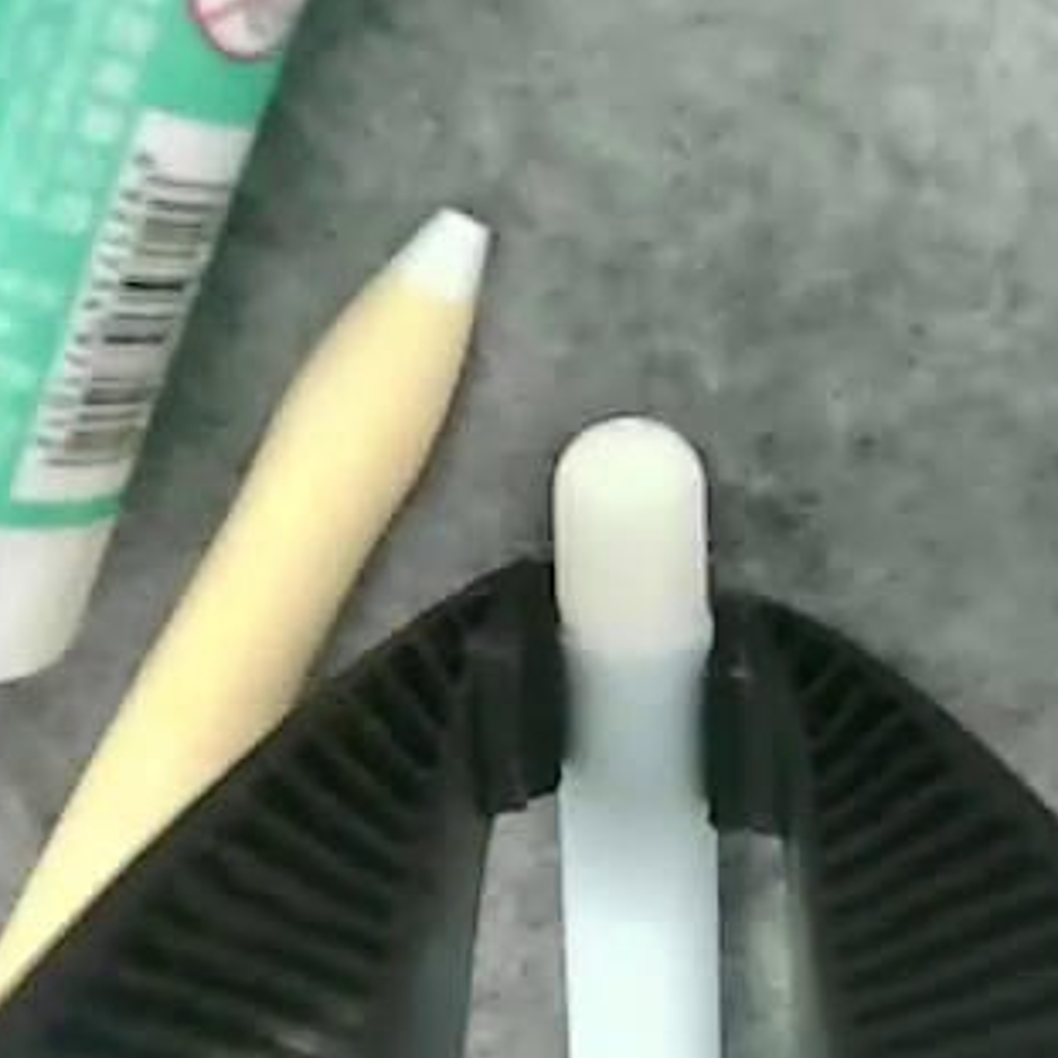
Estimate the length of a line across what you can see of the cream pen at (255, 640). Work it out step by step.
True span ≈ 1.0 cm
Endpoints: (181, 601), (307, 668)
Span in pixels = √((307 − 181)² + (668 − 601)²) = 143 px
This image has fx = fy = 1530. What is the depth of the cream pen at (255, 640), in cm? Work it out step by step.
Depth = focal length × true span / span in pixels = 1530 × 1.0 / 143 = 10.7 cm
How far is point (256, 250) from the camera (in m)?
0.112
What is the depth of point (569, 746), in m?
0.113
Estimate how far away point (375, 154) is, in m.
0.110
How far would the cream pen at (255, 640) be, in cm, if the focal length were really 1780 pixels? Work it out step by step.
Depth = focal length × true span / span in pixels = 1780 × 1.0 / 143 = 12.4 cm
